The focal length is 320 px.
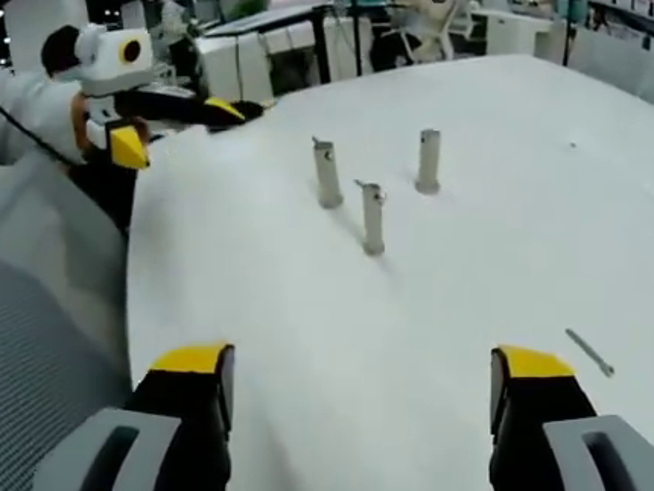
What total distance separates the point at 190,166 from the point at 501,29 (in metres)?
3.530

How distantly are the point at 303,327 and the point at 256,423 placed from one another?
7.7 cm

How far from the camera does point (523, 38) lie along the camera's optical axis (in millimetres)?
2365

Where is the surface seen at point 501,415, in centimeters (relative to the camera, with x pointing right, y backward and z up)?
(4.9, -7.4, -5.1)

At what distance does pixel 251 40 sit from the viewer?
5.421 feet

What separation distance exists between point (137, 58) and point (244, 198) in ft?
0.643

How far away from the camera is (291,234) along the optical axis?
296mm

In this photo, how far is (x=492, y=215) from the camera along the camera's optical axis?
27.7 centimetres

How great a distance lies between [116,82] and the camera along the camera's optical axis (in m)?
0.233

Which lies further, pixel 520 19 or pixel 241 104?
pixel 520 19

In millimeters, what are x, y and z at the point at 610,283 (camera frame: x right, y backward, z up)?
(237, -192, -41)

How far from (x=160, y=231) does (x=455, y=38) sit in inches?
152.82

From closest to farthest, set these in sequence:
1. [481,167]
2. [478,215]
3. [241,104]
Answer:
1. [478,215]
2. [481,167]
3. [241,104]

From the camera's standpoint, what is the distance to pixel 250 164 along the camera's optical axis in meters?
0.407

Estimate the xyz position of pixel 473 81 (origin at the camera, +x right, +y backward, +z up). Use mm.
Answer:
(319, -582, 354)

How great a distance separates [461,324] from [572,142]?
0.375 m

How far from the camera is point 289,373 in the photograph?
0.650ft

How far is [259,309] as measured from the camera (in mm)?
239

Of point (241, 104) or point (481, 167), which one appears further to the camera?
point (241, 104)

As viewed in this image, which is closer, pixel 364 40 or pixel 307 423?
pixel 307 423

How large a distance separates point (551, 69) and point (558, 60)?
3251mm

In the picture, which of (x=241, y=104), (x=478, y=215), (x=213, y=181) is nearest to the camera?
(x=478, y=215)

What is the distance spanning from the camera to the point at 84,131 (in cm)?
25.1
